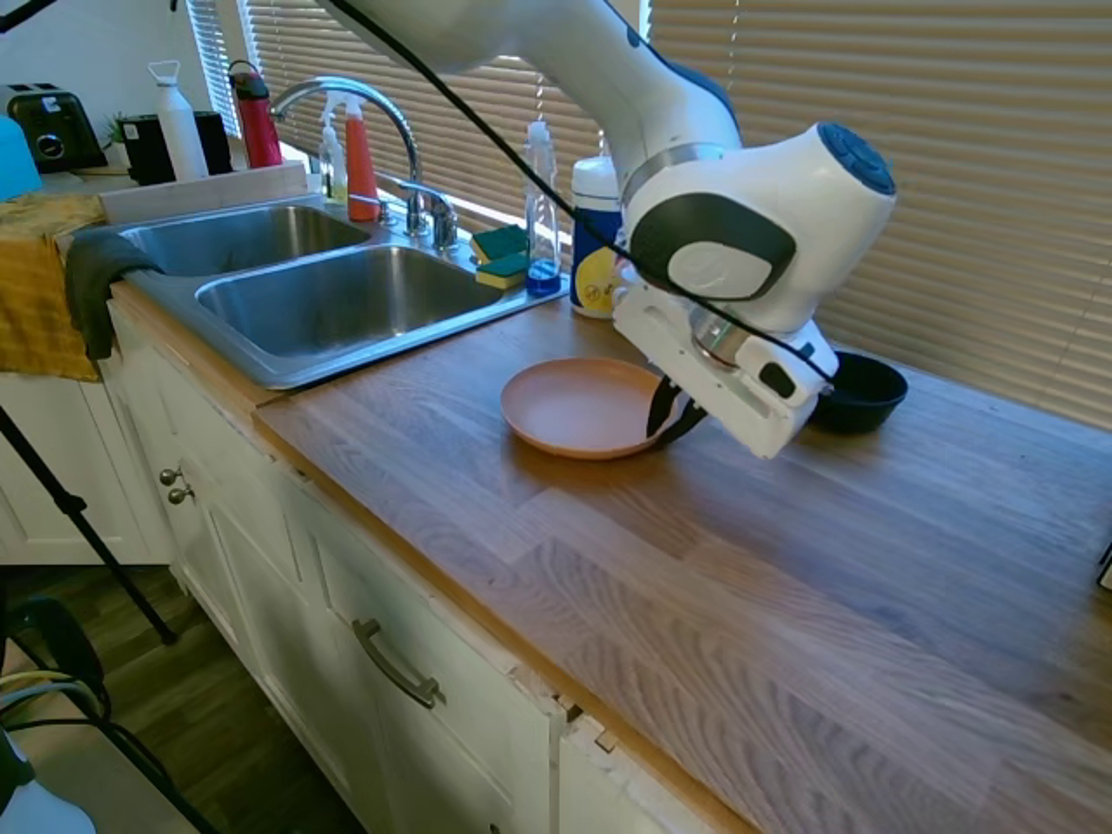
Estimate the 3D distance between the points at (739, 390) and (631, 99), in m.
0.247
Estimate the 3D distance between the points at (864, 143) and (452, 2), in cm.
28.4
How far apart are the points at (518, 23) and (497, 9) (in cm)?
2.2
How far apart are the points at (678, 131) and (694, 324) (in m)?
0.155
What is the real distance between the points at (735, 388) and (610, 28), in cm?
29.3
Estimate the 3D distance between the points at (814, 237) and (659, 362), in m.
0.204
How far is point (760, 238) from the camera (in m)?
0.436
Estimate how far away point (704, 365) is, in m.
0.597
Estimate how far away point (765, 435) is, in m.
0.586
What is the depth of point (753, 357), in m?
0.535
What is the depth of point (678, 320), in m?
0.595
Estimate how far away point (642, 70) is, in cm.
47.4
